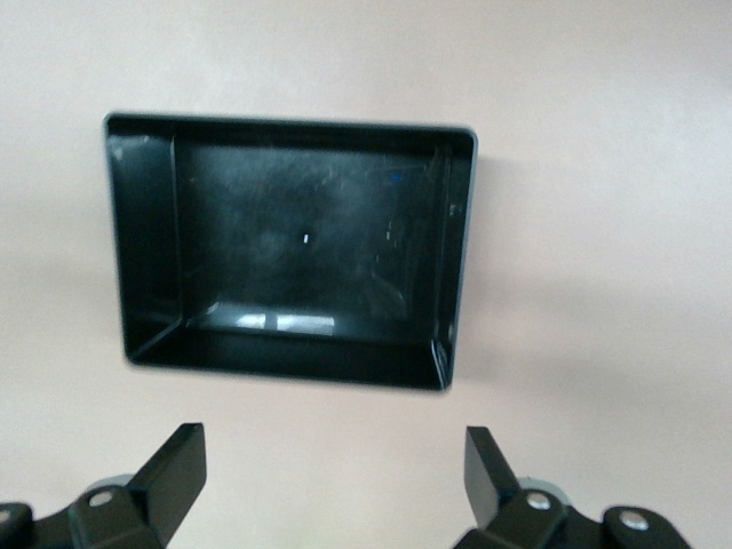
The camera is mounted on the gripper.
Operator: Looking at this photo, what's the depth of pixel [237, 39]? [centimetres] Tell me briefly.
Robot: The z-distance from the camera to pixel [237, 39] is 45.6 cm.
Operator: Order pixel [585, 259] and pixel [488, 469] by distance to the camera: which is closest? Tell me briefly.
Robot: For pixel [585, 259] versus pixel [488, 469], closer to the camera is pixel [488, 469].
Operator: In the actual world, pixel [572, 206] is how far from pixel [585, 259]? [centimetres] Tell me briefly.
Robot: distance from pixel [572, 206] to pixel [585, 259] is roughly 6.0 cm
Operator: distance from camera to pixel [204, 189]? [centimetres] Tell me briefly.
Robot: From the viewpoint of this photo, pixel [204, 189] is 47.4 cm away.
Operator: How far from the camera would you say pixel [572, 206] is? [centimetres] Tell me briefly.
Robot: From the viewpoint of this photo, pixel [572, 206] is 46.7 cm away.
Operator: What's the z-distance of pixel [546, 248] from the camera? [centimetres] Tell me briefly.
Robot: Measured from the camera, pixel [546, 248] is 48.0 cm away.
